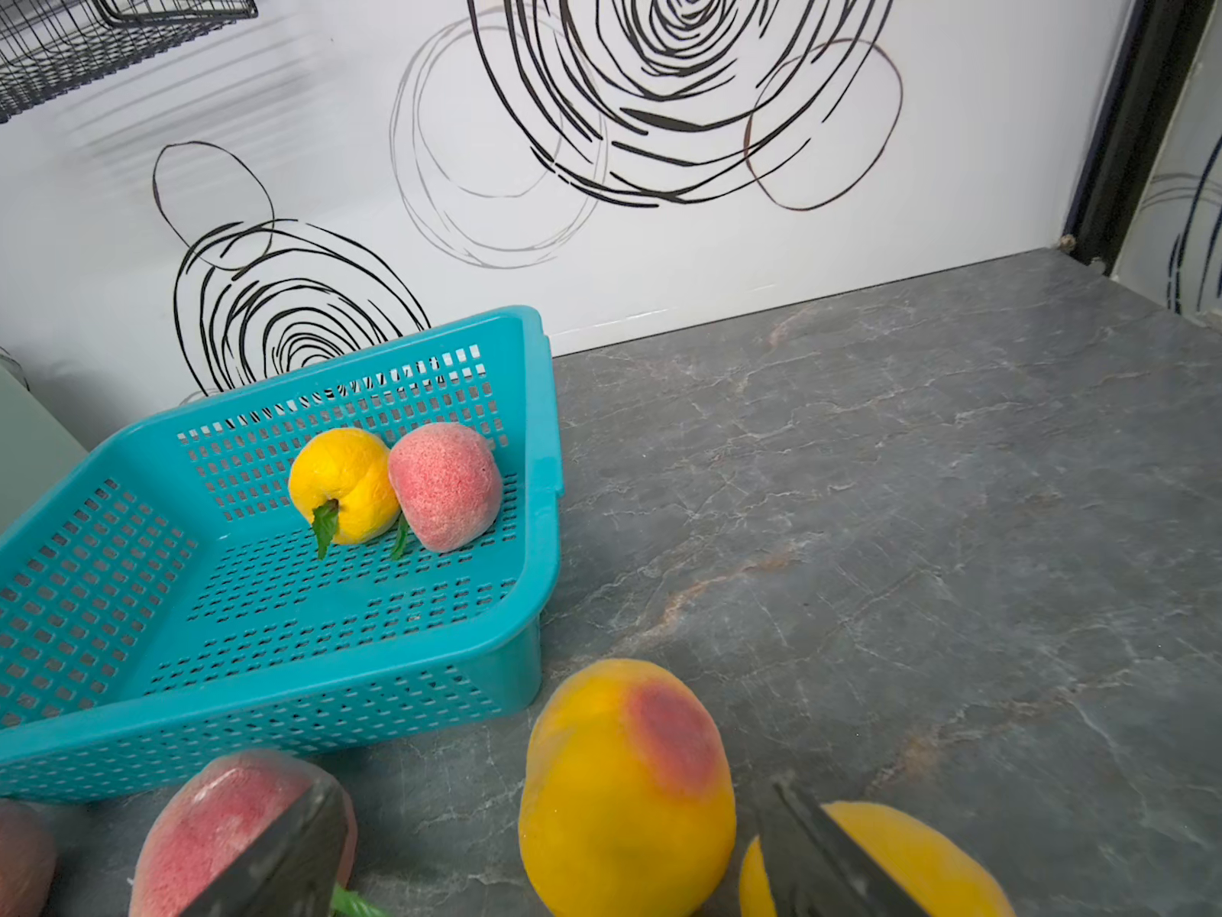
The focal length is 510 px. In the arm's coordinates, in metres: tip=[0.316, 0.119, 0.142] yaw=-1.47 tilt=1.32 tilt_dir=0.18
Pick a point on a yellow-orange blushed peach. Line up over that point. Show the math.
Yellow-orange blushed peach: at (629, 787)
Where the gripper would land: (646, 865)
Error right in the image ≈ -0.001 m
Error up in the image ≈ 0.016 m
Image right, in the arm's axes = (cos(yaw), sin(yaw)) = (cos(-1.47), sin(-1.47)) = (0.101, -0.995)
Image up, in the arm's axes = (-sin(yaw), cos(yaw)) = (0.995, 0.101)
Move = error right * image right + error up * image up = -0.001 * (0.101, -0.995) + 0.016 * (0.995, 0.101) = (0.016, 0.003) m
Target = tip + move = (0.316, 0.119) + (0.016, 0.003) = (0.332, 0.122) m
Distance to move = sqrt(0.016^2 + 0.003^2) = 0.016 m
Lined up before moving (within 0.02 m)? 0.016 < 0.02, so yes
